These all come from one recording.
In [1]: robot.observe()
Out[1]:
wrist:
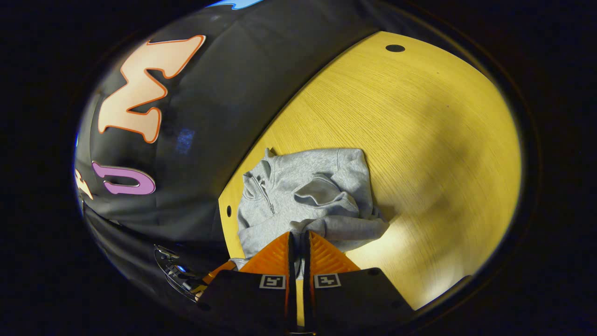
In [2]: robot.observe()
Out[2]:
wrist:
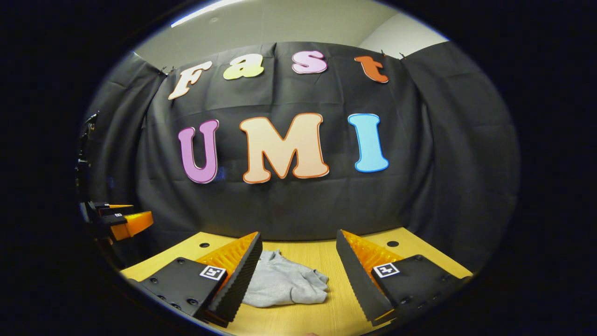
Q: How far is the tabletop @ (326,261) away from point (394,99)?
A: 96.9 centimeters
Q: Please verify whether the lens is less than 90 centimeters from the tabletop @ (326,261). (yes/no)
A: yes
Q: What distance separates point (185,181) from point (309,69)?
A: 93.6 centimeters
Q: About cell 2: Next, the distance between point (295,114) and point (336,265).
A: 70.4 centimeters
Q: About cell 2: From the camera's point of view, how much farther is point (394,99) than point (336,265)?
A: 20.9 centimeters
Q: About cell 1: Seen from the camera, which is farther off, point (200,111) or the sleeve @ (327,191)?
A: point (200,111)
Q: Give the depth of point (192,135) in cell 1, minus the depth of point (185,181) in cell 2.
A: -25.7 centimeters
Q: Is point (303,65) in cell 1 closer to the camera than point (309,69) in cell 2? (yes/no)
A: yes
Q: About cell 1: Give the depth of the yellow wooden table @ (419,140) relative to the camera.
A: 16.5 centimeters
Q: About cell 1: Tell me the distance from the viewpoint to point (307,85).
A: 36.4 centimeters
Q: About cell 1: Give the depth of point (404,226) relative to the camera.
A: 16.1 centimeters
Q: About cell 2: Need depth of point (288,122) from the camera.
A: 60.8 centimeters
